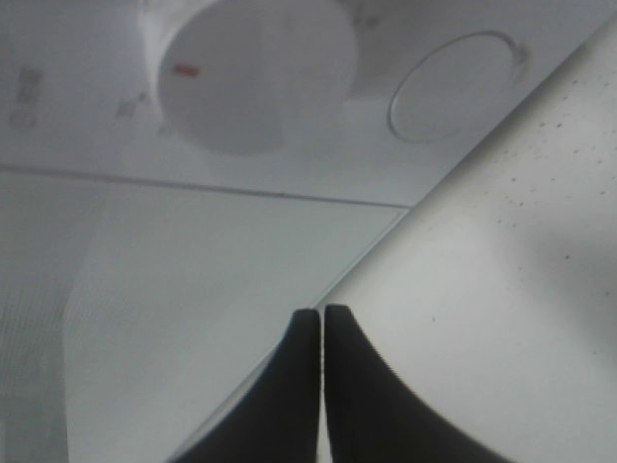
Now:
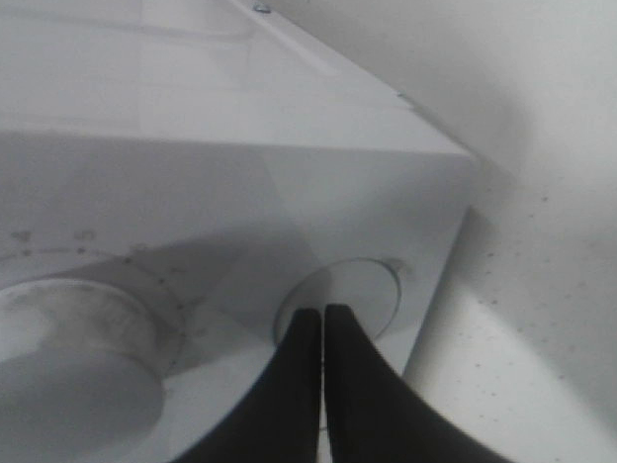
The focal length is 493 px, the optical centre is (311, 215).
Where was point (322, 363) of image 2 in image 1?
on the gripper
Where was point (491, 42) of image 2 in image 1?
out of view
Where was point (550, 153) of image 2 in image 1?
out of view
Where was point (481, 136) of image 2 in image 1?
out of view
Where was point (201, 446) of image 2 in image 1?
on the gripper
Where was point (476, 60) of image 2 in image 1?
out of view
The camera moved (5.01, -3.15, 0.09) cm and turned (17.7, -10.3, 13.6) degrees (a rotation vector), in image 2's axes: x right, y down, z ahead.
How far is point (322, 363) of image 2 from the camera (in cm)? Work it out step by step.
Match in image 1: it moves with the camera, so can't triangulate
Depth ≈ 9.8 cm
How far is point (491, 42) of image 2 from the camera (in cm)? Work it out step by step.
Match in image 1: out of view, so can't triangulate
Depth ≈ 13.7 cm
